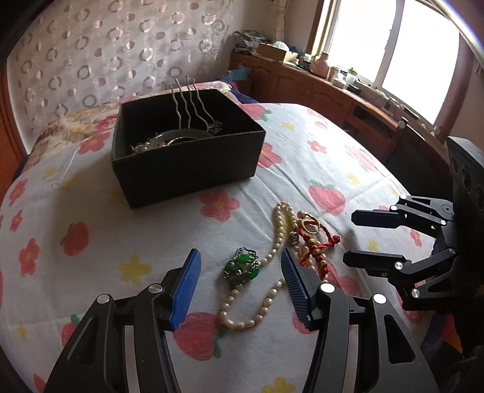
Point to a wavy-pronged hair comb, then give the depth in millimetres.
=> (193, 105), 205 millimeters
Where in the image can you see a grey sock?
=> Not in this picture
How wide must the gripper open to fit around the green pendant? No need to be exact.
=> 29 millimeters
Find a black box and give the pixel.
=> (183, 156)
